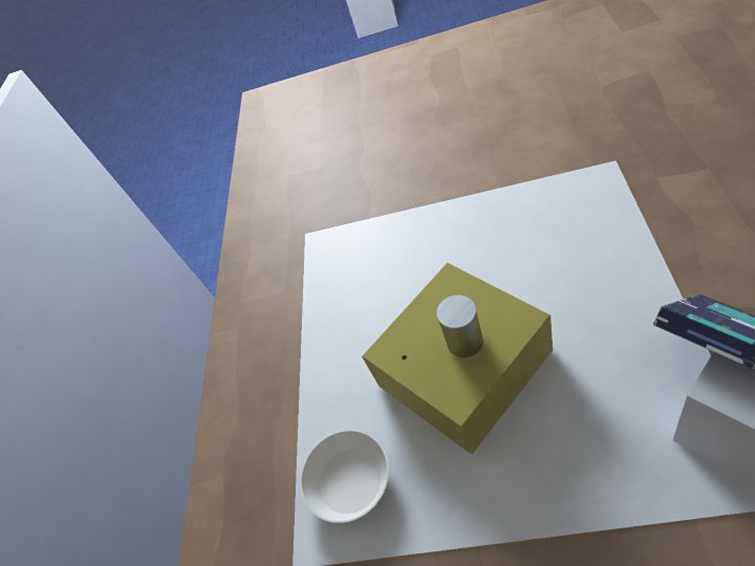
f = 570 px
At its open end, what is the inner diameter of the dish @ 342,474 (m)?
0.065
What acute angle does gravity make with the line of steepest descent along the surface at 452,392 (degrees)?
90
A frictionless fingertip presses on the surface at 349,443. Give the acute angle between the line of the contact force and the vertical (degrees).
52
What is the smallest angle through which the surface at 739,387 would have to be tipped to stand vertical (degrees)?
90
